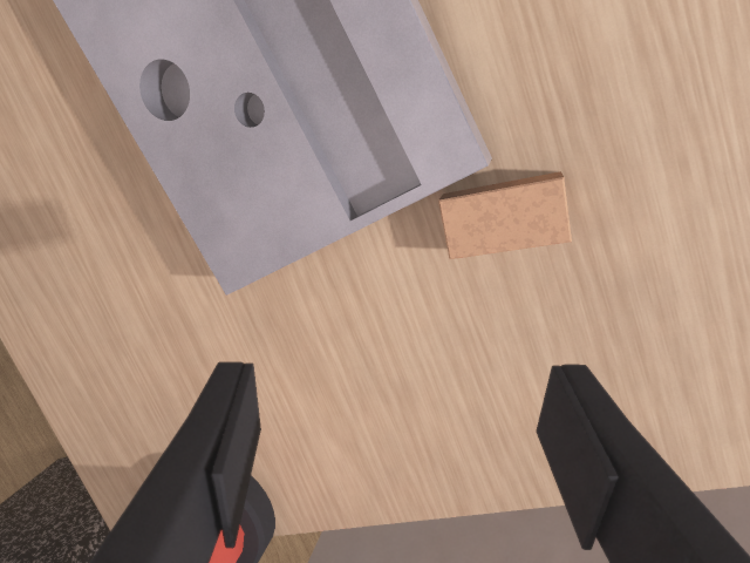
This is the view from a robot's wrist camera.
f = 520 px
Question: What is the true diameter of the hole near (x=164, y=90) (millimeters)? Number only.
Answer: 28

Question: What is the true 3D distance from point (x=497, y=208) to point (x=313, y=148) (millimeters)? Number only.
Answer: 88

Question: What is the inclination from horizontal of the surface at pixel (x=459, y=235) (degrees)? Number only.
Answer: 0

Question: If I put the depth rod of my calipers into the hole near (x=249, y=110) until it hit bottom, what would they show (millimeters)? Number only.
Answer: 13

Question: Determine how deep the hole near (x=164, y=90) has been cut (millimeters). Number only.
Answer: 17

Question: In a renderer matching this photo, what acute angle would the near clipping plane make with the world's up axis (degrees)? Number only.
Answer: 66

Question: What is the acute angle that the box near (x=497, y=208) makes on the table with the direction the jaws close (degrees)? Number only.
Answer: 14

